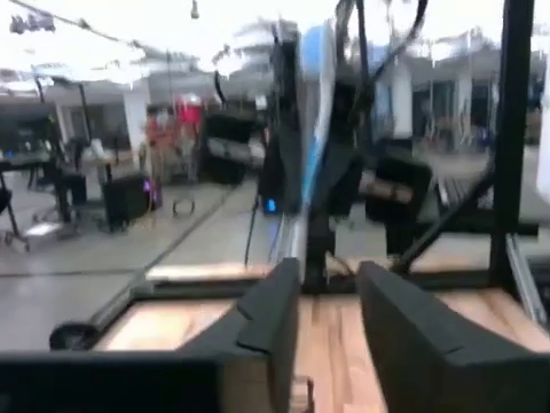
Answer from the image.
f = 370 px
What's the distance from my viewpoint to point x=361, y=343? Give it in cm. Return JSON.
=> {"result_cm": 59.1}
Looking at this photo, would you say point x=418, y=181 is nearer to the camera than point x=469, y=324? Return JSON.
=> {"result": false}
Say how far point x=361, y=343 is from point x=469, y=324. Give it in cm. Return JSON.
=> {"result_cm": 57.4}
